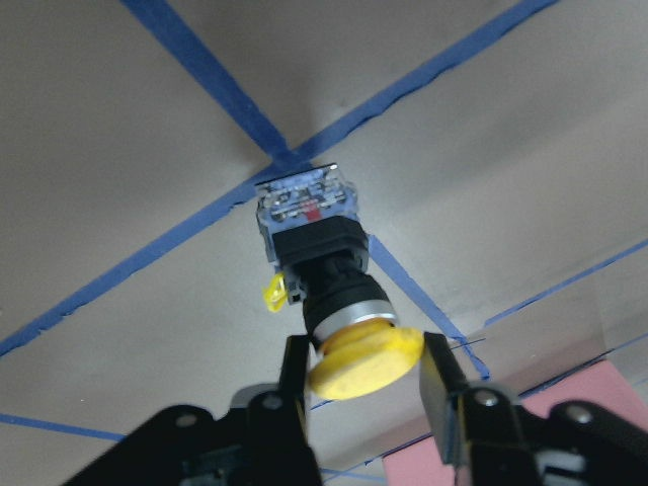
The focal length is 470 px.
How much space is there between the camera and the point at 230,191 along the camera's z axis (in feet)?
0.644

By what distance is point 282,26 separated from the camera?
0.494 feet

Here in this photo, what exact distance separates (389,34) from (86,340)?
0.210 m

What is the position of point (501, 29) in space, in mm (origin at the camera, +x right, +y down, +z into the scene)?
(62, -77, 173)

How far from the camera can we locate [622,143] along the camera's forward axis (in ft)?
0.798

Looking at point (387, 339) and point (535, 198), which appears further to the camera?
point (535, 198)

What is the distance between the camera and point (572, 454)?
0.097 m

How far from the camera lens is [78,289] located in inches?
8.50

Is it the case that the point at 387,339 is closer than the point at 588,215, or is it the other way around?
the point at 387,339

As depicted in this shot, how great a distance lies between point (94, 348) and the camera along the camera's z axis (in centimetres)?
25.4

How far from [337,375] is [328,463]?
0.472m

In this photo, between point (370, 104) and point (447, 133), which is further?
point (447, 133)

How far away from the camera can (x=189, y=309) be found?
0.823 ft

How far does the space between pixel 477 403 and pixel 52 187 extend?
0.160 m

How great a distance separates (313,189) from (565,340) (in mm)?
383

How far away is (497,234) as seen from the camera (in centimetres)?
27.7

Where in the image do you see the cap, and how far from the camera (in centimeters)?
(365, 358), 13.6 centimeters

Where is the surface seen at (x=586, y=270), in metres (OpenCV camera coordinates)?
(0.187, 0.022, 0.347)
